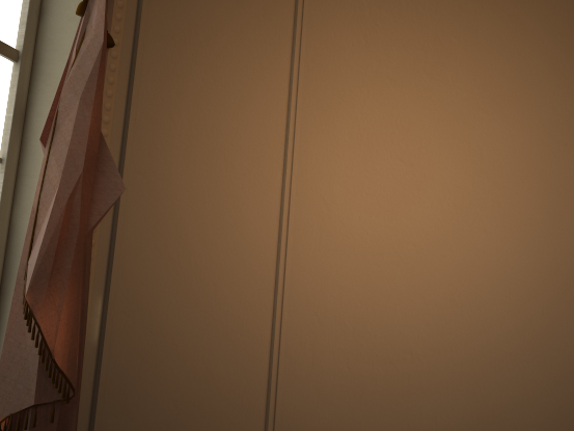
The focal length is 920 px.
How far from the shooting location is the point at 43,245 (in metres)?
2.37

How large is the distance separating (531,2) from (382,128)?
1.04 meters

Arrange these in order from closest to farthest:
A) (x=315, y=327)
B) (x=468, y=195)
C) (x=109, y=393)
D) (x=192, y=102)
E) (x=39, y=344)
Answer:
(x=39, y=344) → (x=109, y=393) → (x=192, y=102) → (x=315, y=327) → (x=468, y=195)

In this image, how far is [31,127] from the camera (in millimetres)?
2716

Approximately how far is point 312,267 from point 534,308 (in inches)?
41.2

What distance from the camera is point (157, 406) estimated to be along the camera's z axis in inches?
106

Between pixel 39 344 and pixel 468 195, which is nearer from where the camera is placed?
pixel 39 344

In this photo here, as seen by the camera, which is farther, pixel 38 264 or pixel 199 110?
pixel 199 110

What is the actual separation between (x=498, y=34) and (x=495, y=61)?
5.0 inches

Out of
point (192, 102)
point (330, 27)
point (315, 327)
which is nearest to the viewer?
point (192, 102)

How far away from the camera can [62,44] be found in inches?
108

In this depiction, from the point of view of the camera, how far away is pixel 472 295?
356 centimetres

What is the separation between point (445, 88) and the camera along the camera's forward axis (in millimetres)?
3660

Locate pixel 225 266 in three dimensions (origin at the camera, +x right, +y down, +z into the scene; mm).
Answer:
(-190, 160, 2943)

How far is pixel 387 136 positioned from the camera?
11.4ft

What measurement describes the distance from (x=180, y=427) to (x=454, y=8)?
2037mm

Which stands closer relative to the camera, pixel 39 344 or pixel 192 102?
pixel 39 344

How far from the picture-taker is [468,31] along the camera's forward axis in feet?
12.3

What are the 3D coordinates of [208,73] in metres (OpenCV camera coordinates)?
(-0.25, -0.45, 2.97)

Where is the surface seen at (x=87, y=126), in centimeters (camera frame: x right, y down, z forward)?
(-52, -24, 248)

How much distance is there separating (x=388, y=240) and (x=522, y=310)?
0.68m

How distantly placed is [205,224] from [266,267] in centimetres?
28

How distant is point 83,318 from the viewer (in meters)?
2.45
